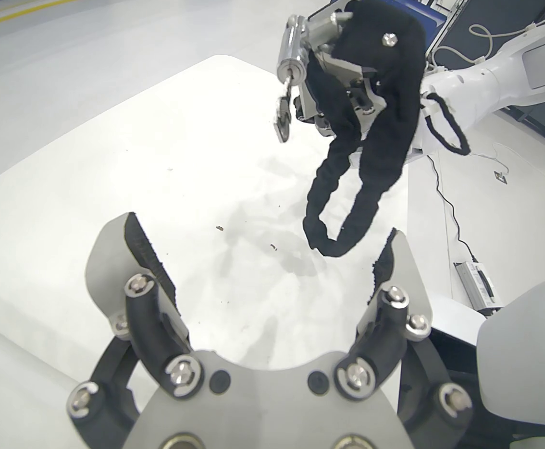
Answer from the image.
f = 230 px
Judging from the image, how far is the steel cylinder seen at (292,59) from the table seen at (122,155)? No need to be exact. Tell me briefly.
Estimated: 35 cm.

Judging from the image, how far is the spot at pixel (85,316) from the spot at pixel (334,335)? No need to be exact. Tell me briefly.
Estimated: 28 cm.

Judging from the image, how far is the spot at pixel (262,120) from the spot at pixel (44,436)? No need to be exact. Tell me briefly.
Estimated: 56 cm.

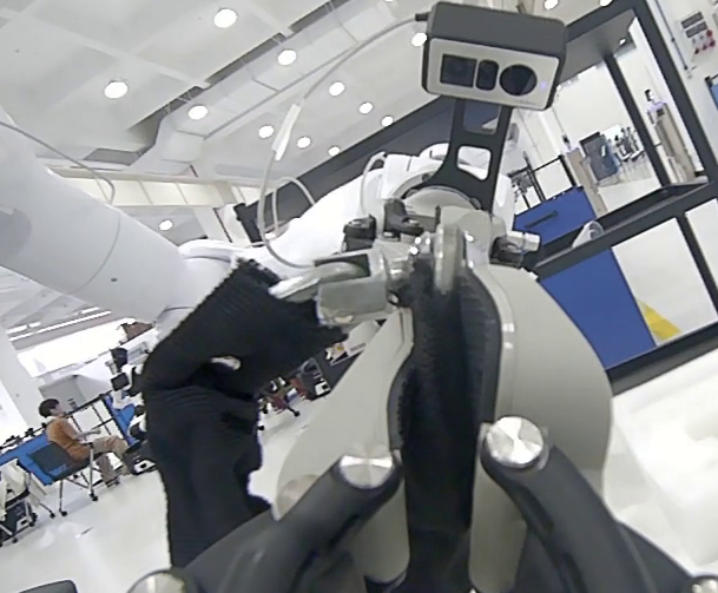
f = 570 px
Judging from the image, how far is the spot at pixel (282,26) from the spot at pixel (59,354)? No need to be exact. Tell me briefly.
Estimated: 366 cm.

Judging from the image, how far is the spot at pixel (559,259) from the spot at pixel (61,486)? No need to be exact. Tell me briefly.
Estimated: 483 cm.

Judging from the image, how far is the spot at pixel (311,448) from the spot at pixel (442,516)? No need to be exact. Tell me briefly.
Estimated: 4 cm.

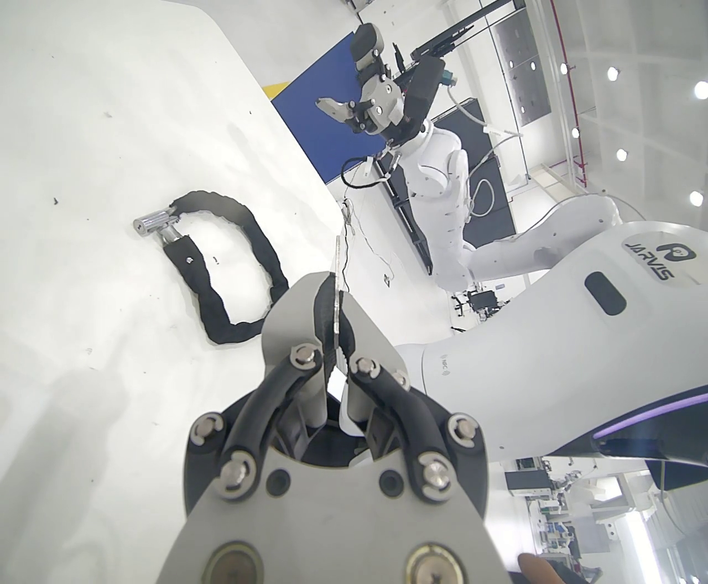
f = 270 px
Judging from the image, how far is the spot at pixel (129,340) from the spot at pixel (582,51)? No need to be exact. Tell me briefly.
Estimated: 670 cm.

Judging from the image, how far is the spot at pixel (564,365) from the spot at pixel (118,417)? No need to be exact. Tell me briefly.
Estimated: 48 cm.

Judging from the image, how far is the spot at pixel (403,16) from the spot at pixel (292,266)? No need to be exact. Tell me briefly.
Estimated: 633 cm.

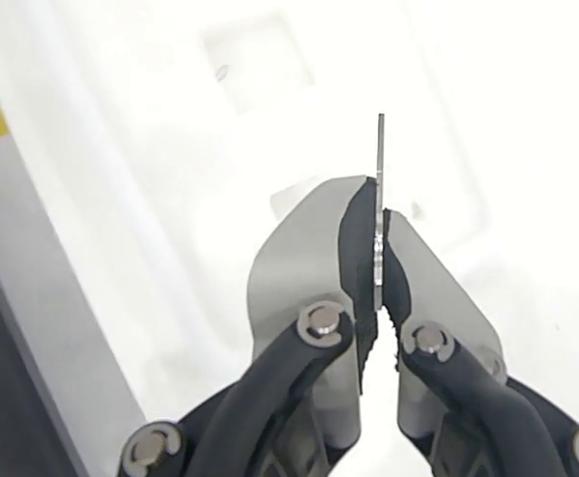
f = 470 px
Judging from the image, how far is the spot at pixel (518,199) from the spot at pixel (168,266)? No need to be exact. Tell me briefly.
Estimated: 23 cm.

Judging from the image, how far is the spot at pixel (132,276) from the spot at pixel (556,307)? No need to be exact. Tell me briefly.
Estimated: 28 cm.

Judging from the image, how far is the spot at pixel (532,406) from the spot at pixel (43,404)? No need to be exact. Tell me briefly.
Estimated: 99 cm.

